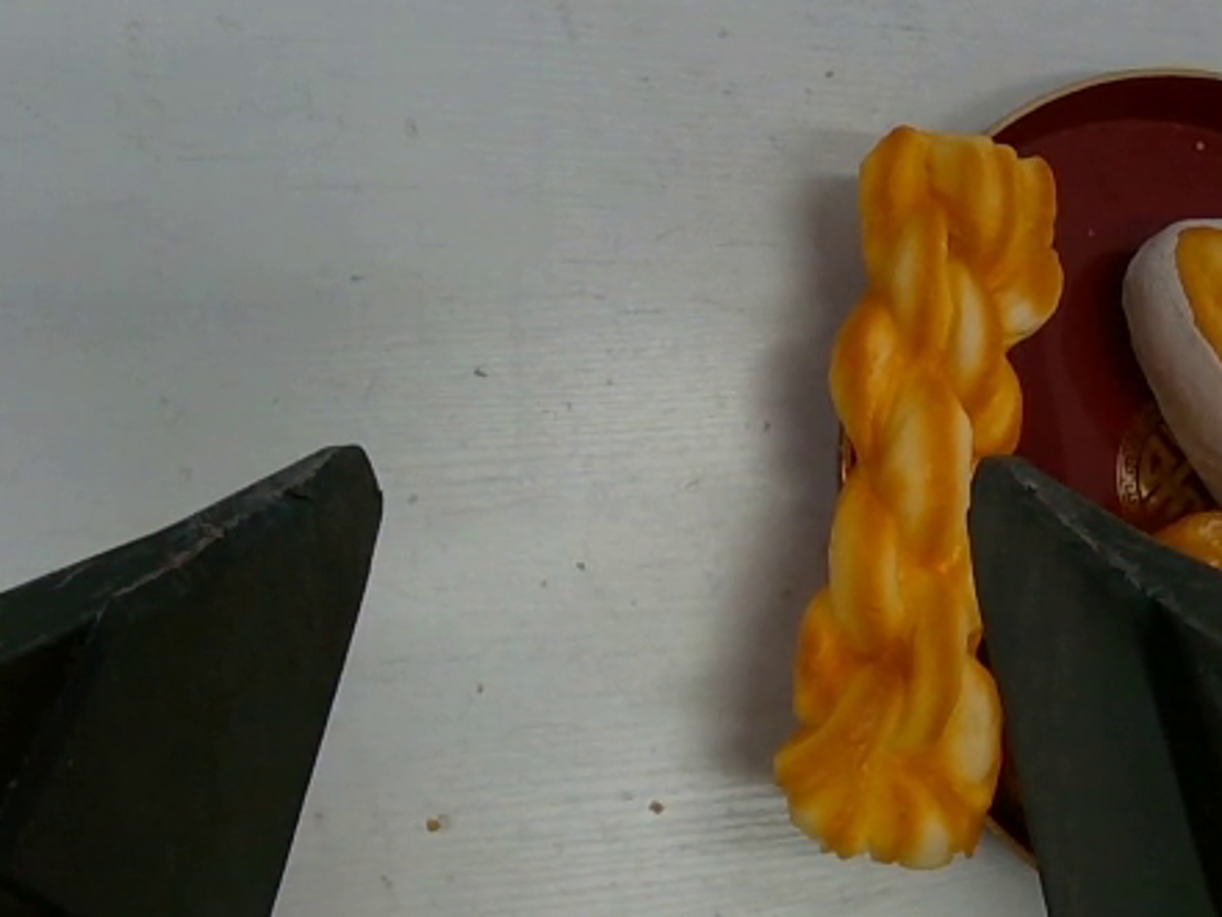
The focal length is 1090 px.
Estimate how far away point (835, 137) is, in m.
0.39
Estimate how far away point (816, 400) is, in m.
0.37
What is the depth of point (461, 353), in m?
0.34
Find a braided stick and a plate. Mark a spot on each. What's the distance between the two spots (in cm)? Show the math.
Braided stick: at (888, 763), depth ~ 29.8 cm
Plate: at (1148, 150), depth ~ 42.0 cm
Offset in the image plane ~ 22.7 cm
Depth offset = 42.0 - 29.8 = 12.2 cm
Straight-line distance = sqrt(offset in the image plane**2 + depth offset**2) = sqrt(22.7**2 + 12.2**2) = 25.8 cm
